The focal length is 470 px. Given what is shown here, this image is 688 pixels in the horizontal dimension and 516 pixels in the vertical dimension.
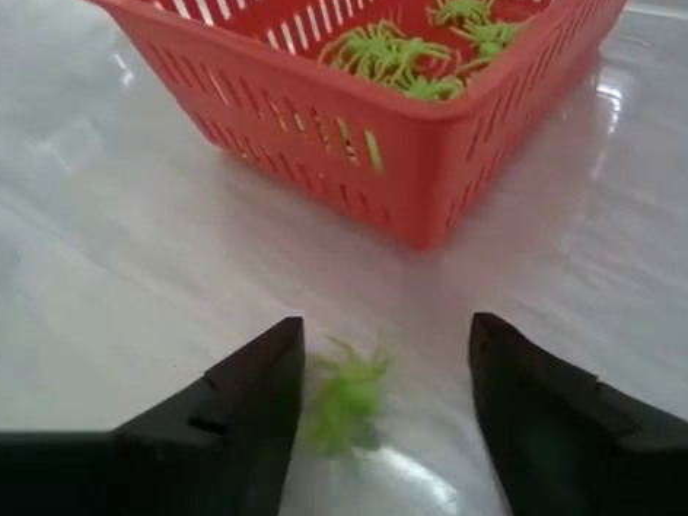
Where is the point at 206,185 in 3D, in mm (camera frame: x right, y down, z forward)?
(-48, -25, 165)

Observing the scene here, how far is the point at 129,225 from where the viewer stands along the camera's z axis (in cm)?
15.9

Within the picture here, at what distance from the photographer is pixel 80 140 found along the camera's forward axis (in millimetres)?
189

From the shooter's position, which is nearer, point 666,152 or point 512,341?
point 512,341

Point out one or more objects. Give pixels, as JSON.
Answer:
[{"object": "red basket", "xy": [369, 133]}, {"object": "light green plastic spider", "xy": [343, 403]}]

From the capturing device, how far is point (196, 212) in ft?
0.52

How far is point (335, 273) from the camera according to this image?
13.7 cm

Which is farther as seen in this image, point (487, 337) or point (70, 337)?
point (70, 337)

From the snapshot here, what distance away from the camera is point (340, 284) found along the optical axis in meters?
0.13

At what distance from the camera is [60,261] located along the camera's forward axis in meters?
0.15

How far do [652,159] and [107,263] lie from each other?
6.85 inches

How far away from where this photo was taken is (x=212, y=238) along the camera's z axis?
0.495ft

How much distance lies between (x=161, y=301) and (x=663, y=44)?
0.20 m

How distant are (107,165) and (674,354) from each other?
0.19 metres

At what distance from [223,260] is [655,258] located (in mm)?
122

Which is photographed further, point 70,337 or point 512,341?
point 70,337

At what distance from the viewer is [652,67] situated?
170mm

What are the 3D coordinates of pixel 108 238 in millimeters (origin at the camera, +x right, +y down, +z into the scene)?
(-78, -7, 156)
